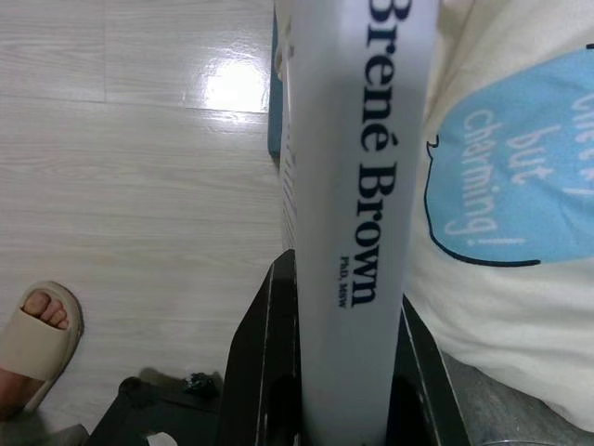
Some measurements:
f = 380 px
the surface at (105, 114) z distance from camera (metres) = 0.59
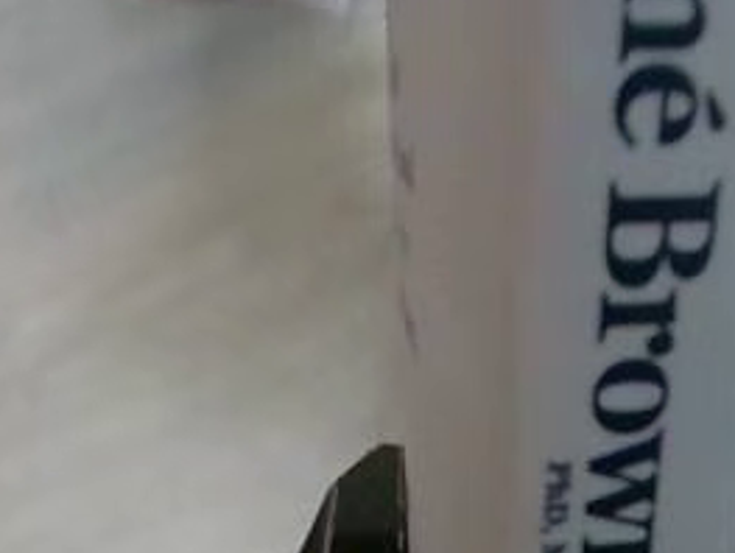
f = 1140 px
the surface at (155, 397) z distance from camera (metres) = 0.67
